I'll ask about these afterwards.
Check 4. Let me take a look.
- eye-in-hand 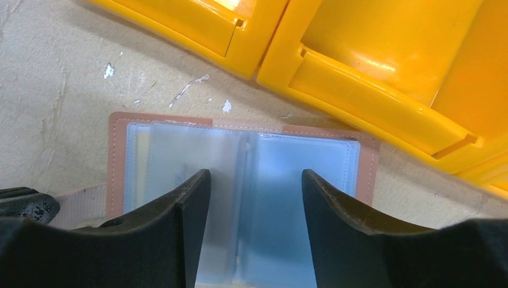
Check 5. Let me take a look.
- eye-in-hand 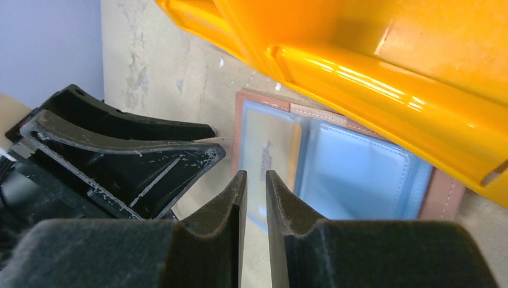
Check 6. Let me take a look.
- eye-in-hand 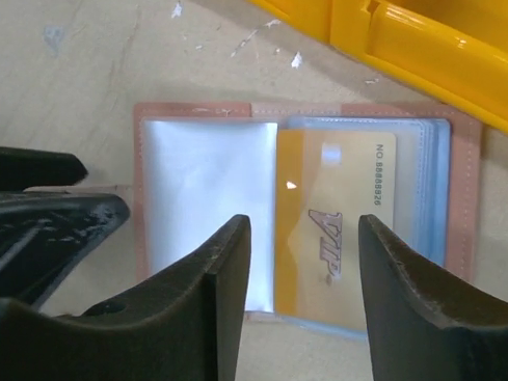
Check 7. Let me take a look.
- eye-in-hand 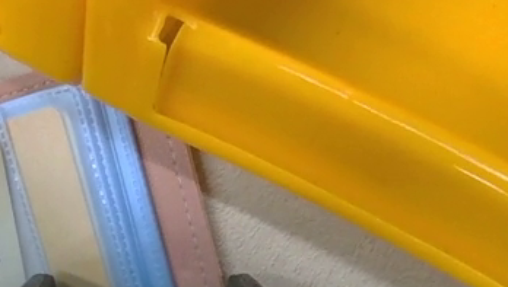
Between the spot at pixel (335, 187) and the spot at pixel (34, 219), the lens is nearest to the spot at pixel (335, 187).
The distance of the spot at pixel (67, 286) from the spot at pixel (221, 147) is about 2 inches.
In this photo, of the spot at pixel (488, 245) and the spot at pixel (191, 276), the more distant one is the spot at pixel (191, 276).
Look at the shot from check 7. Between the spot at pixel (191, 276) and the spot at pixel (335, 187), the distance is 2 inches.
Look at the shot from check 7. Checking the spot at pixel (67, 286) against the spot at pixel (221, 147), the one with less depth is the spot at pixel (221, 147).
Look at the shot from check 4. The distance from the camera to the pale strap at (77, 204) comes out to 6 inches.
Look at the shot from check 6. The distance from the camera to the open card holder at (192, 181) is 8 inches.
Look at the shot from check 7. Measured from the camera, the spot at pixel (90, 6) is 4 inches away.
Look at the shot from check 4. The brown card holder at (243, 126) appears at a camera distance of 6 inches.
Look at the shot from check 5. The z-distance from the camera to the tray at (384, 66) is 4 inches.
